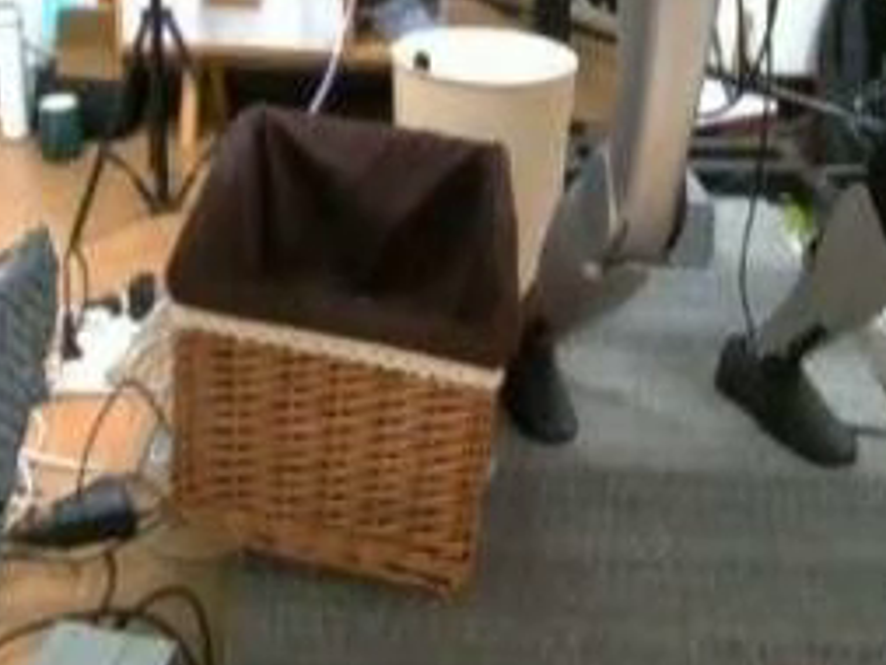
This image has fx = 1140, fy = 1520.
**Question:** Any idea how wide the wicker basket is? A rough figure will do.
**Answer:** Roughly 0.30 m.

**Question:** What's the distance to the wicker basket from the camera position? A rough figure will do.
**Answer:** Roughly 1.01 m.

